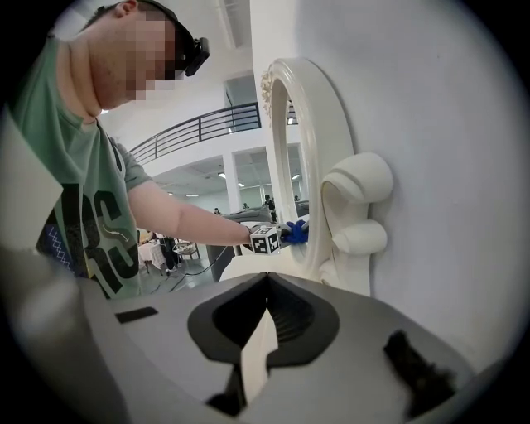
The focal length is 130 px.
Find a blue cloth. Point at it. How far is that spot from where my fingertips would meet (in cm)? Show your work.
Where the fingertips would meet: pixel (258, 271), depth ≈ 10.7 cm
Blue cloth: pixel (296, 236), depth ≈ 46.2 cm
Forward = object depth - fingertip depth = 46.2 - 10.7 = 35.5 cm
Right of the fingertips ≈ 12.1 cm
Down from the fingertips ≈ 3.8 cm
Straight-line distance = √(forward² + right² + down²) = √(35.5² + 12.1² + 3.8²) = 37.7 cm
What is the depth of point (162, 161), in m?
2.546
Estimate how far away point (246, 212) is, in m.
1.170
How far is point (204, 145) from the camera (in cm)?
243.2
